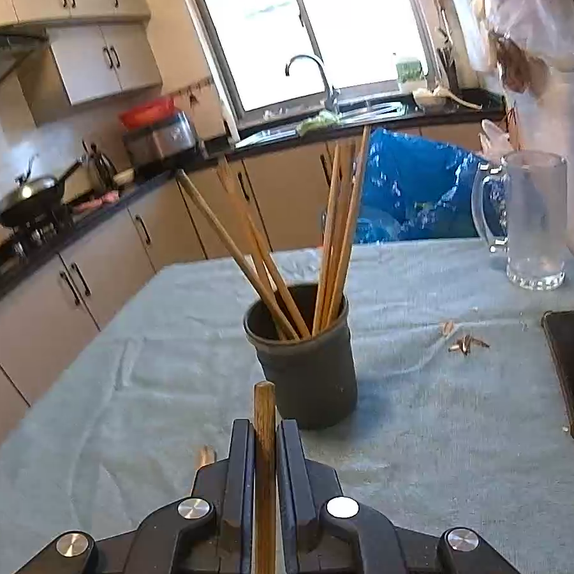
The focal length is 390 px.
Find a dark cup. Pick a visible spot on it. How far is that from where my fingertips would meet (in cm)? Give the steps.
Where the fingertips would meet: pixel (261, 435), depth ≈ 12.9 cm
Dark cup: pixel (313, 375), depth ≈ 29.1 cm
Forward = object depth - fingertip depth = 29.1 - 12.9 = 16.2 cm
Right of the fingertips ≈ 4.0 cm
Down from the fingertips ≈ -0.1 cm
Straight-line distance = sqrt(forward^2 + right^2 + down^2) = sqrt(16.2^2 + 4.0^2 + (-0.1)^2) = 16.7 cm
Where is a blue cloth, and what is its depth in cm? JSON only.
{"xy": [448, 438], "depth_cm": 27.5}
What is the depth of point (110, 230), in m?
1.37
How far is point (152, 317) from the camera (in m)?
0.59
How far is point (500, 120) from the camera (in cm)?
103.6
